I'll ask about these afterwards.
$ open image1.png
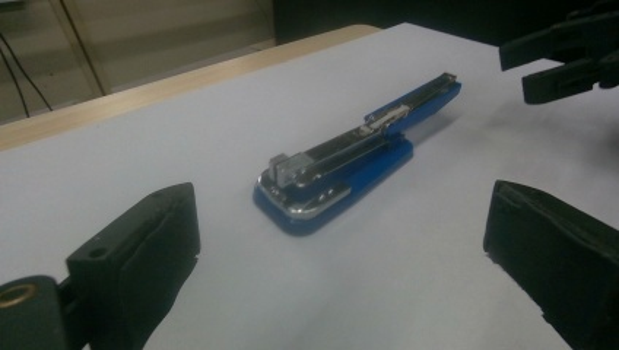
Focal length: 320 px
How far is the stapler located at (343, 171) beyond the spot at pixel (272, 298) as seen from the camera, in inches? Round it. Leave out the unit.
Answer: 2
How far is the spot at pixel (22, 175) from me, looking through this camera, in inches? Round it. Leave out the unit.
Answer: 9
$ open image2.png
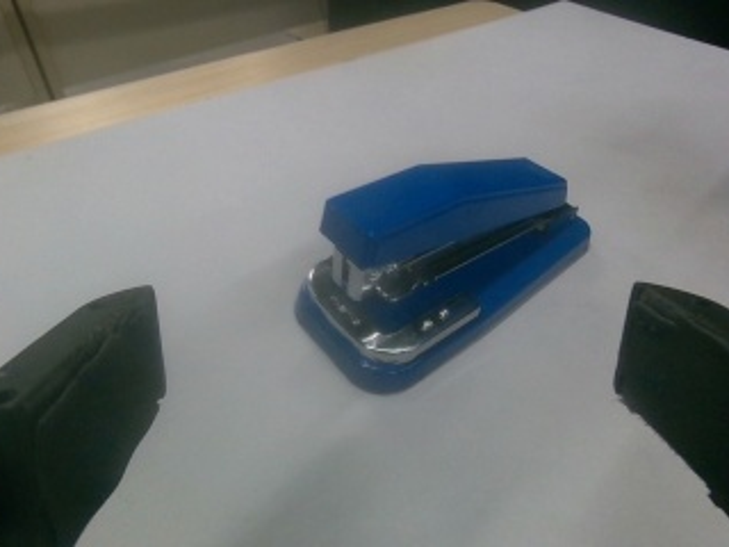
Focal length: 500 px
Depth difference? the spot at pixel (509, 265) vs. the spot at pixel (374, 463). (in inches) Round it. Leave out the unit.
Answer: 2
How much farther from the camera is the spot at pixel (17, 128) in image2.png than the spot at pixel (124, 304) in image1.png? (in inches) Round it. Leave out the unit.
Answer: 10
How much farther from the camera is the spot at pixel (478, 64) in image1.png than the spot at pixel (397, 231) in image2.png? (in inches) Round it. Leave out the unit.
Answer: 11
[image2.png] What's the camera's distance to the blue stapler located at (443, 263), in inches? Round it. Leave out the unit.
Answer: 7
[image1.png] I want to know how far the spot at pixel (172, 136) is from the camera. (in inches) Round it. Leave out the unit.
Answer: 11
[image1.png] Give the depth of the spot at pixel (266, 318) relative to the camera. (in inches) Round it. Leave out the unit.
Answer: 6
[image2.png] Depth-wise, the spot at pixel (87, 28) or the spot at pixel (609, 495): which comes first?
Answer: spot at pixel (609, 495)
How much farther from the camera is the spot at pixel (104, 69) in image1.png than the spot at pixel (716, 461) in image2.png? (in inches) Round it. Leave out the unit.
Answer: 46
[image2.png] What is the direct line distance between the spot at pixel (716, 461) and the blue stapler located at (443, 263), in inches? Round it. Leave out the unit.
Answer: 4
